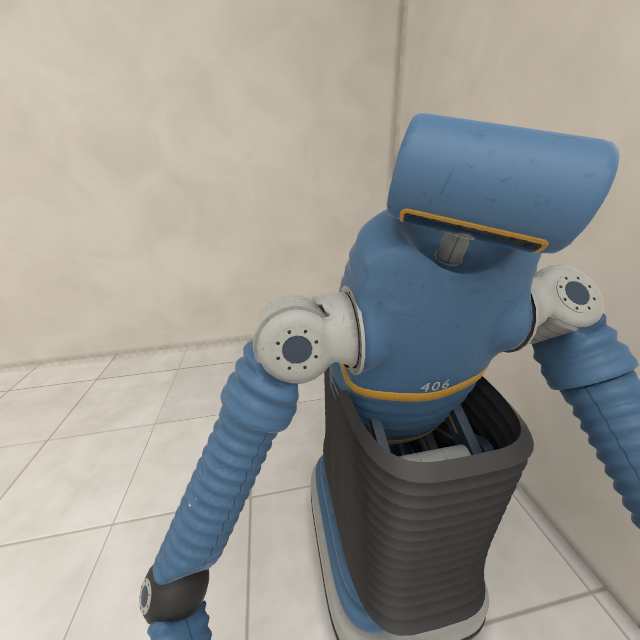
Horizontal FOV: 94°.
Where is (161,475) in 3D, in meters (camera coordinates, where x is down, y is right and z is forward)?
(0.666, -0.679, 1.264)

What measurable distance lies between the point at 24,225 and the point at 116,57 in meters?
1.072

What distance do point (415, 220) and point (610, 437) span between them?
497 millimetres

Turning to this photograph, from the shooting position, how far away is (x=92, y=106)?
5.118 feet

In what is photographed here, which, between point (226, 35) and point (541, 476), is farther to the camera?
point (226, 35)

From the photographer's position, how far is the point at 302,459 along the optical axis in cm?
131.2

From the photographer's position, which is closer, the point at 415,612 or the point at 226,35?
the point at 415,612

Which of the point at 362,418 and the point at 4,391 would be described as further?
the point at 4,391

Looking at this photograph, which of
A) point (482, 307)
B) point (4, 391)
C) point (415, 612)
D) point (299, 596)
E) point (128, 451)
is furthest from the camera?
point (4, 391)

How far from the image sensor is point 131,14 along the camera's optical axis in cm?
144.2

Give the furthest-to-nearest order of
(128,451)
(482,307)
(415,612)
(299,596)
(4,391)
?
(4,391) → (128,451) → (299,596) → (415,612) → (482,307)

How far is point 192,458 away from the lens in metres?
1.336

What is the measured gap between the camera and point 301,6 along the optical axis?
5.057 ft

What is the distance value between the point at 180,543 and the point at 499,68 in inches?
64.21

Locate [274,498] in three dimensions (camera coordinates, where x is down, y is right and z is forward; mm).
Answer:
(700, -178, 1157)

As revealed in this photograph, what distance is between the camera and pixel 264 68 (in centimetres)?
162.2

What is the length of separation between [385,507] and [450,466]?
0.463ft

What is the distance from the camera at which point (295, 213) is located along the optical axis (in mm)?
1973

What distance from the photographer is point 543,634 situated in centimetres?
79.5

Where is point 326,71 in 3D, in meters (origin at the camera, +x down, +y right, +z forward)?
(-1.413, 0.037, 1.677)

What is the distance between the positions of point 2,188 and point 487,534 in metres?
2.613

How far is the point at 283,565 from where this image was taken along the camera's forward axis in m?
0.956

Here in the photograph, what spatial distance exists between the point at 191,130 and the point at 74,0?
0.667 m
